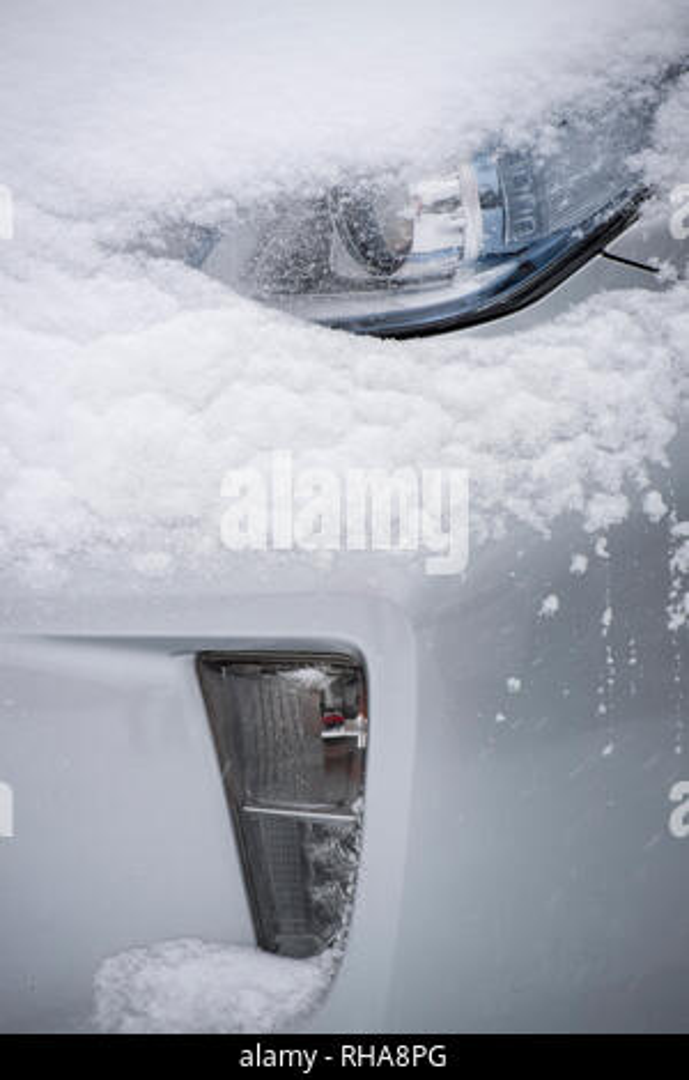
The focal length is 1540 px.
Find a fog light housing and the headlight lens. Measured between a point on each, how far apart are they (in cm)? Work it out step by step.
Fog light housing: pixel (292, 787), depth: about 126.6 cm
Headlight lens: pixel (432, 235), depth: about 132.4 cm
Difference in the image plane: about 48.1 cm
Depth difference = 132.4 - 126.6 = 5.8 cm
Straight-line distance = sqrt(difference in the image plane^2 + depth difference^2) = sqrt(48.1^2 + 5.8^2) = 48.4 cm
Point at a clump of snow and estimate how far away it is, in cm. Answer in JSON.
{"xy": [207, 989], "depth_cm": 126.7}
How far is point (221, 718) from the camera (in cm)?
125.6
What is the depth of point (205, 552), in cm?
120.9
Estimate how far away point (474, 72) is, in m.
1.356
